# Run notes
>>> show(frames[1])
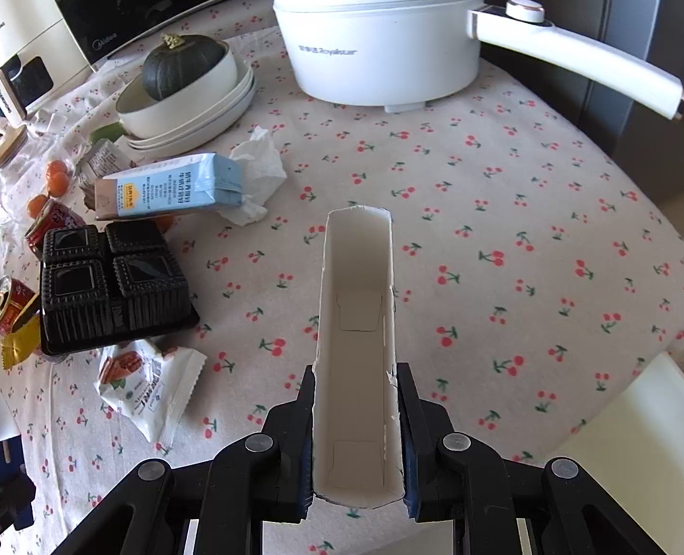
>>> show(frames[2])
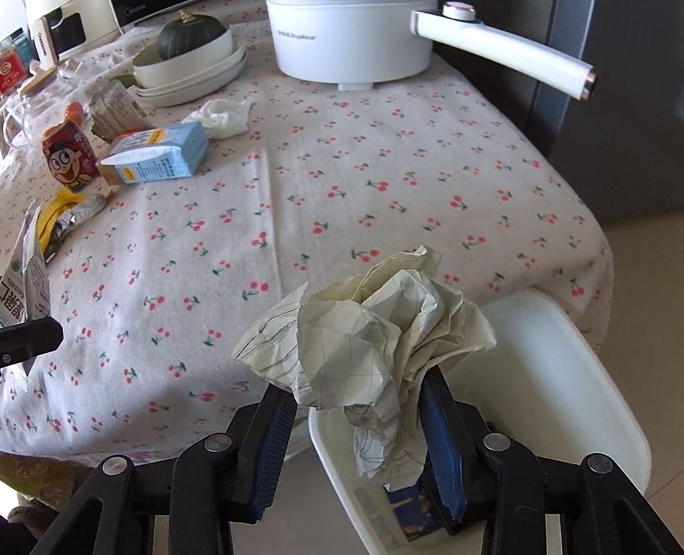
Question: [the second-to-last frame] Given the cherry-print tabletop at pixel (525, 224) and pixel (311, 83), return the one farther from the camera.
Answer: pixel (311, 83)

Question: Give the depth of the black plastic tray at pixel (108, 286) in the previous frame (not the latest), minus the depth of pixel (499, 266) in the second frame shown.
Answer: -3.7 cm

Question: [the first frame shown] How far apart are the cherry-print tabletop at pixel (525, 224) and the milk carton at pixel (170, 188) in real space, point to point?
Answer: ~25.4 cm

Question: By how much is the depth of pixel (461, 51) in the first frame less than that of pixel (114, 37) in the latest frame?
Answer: 20.8 cm

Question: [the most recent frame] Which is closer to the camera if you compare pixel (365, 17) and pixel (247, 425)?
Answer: pixel (247, 425)

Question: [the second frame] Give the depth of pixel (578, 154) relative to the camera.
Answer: ~41.3 cm

